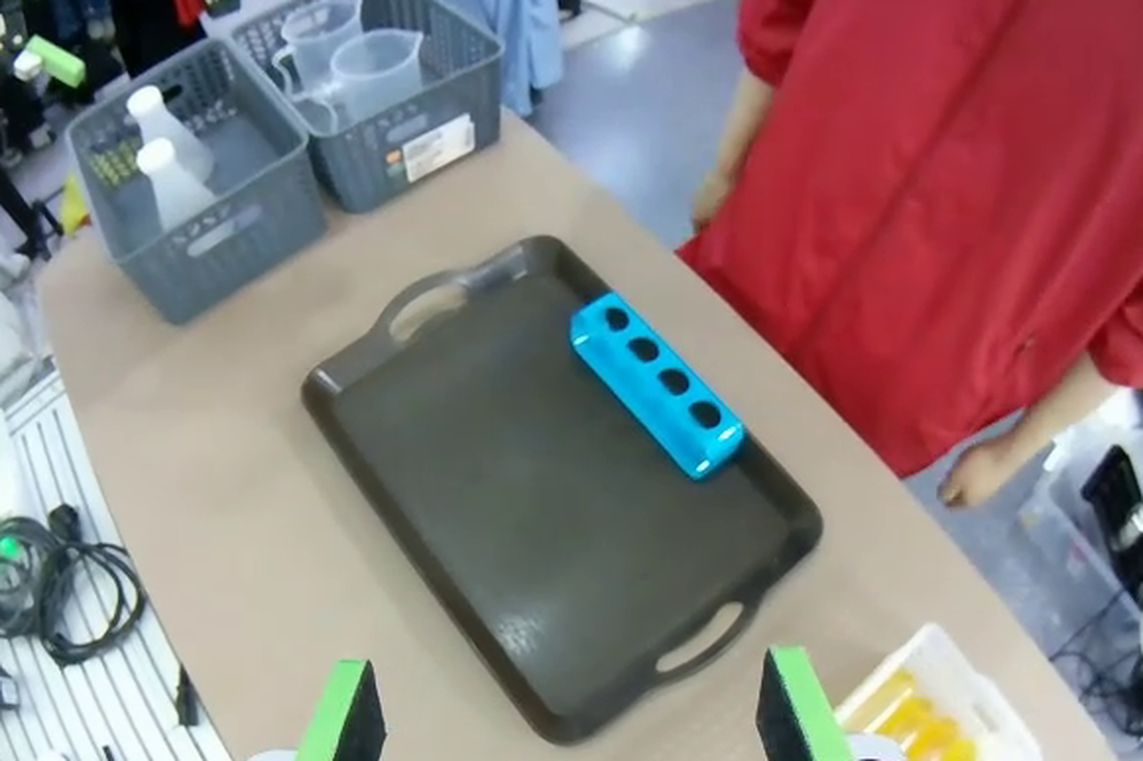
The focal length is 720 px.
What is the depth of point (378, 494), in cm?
57.9
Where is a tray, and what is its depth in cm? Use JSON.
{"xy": [573, 553], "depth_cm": 57.1}
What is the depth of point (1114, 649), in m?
1.37
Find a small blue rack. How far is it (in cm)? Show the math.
Position in the image: (618, 345)
Opposite edges: (587, 307), (725, 461)
Apparent span = sqrt((725 - 587)**2 + (461 - 307)**2) = 207 px
Physical span ~ 17.3 cm
Distance = focal length * physical span / apparent span = 720 * 17.3 / 207 = 60.2 cm
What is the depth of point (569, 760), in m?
0.51
